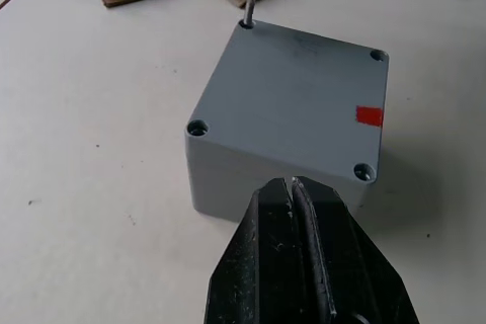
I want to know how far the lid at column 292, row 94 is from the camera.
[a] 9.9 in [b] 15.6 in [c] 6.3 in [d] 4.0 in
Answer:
c
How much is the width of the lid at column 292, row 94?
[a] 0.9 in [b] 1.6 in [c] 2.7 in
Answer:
c
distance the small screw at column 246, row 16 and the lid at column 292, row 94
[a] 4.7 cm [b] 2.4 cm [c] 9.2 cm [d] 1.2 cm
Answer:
a
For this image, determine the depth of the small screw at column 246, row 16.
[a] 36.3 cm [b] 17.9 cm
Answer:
b
